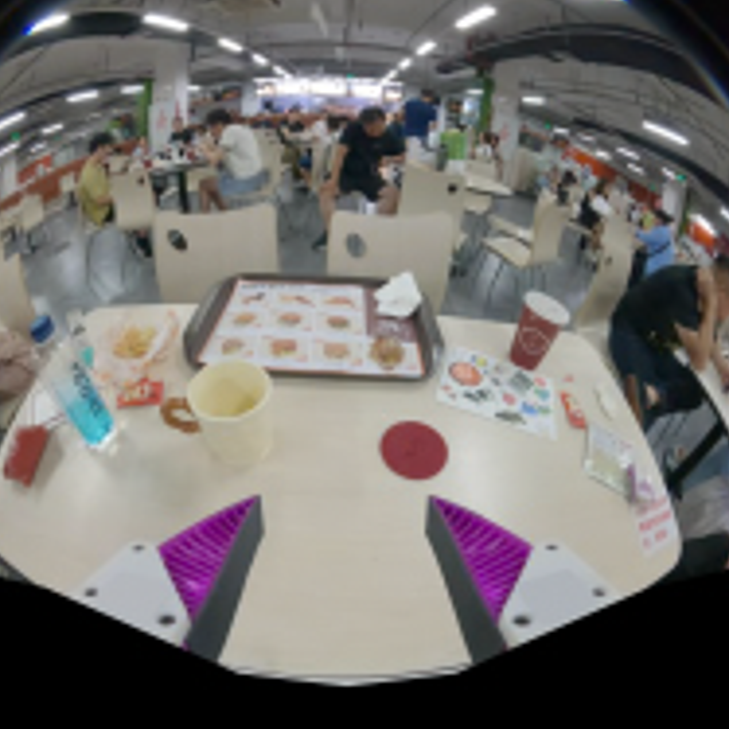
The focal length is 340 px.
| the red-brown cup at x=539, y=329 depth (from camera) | 510 millimeters |
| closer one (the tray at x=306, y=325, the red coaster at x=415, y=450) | the red coaster |
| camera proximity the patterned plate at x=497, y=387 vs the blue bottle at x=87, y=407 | the blue bottle |
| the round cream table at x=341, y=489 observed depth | 379 millimeters |
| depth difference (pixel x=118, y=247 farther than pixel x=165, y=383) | 2227 millimeters |
